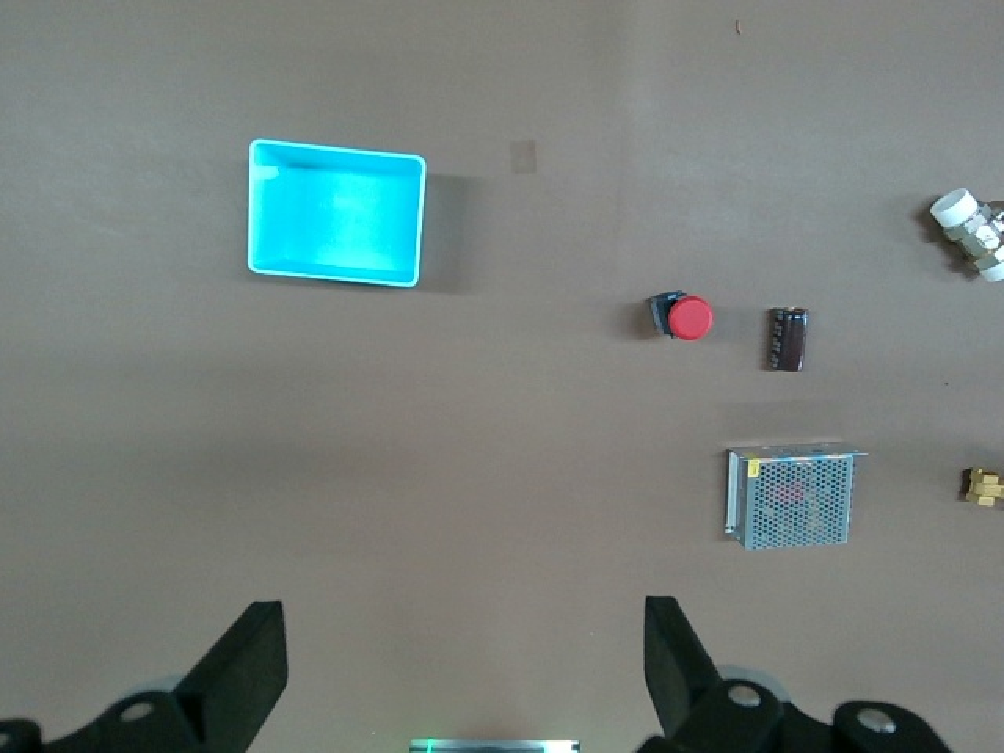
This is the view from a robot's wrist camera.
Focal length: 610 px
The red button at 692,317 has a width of 3.9 centimetres.
